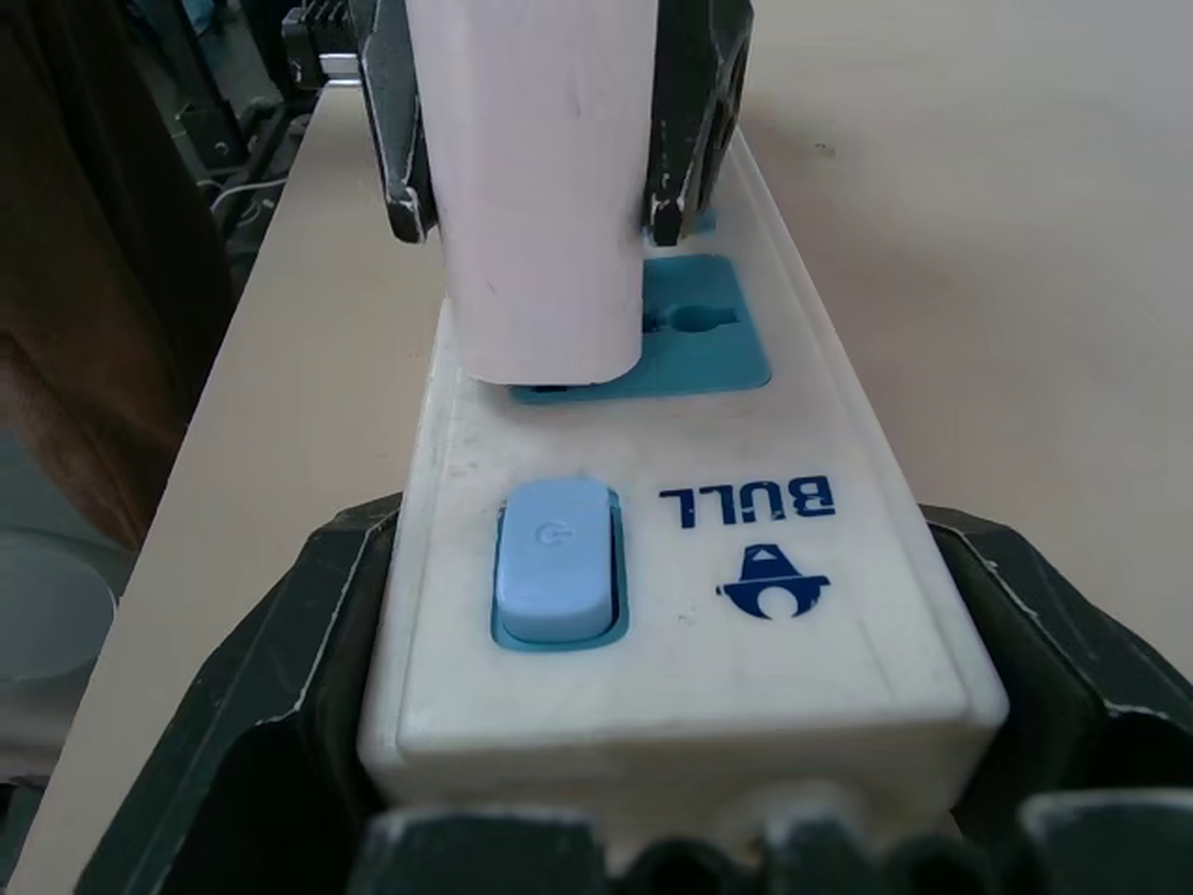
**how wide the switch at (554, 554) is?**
11 millimeters

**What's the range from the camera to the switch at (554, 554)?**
70 millimeters

